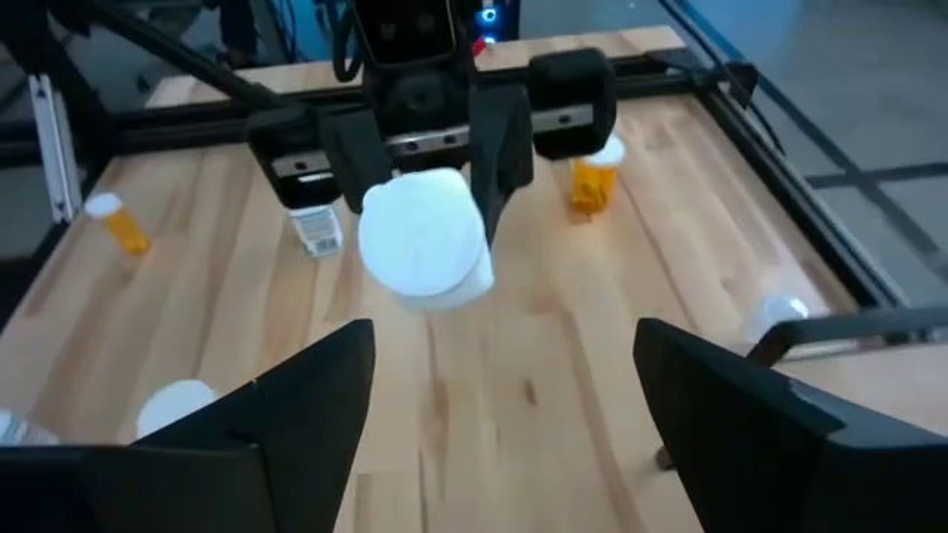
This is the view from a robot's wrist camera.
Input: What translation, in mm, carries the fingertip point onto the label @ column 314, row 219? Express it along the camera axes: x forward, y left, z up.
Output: [313, 147, 60]
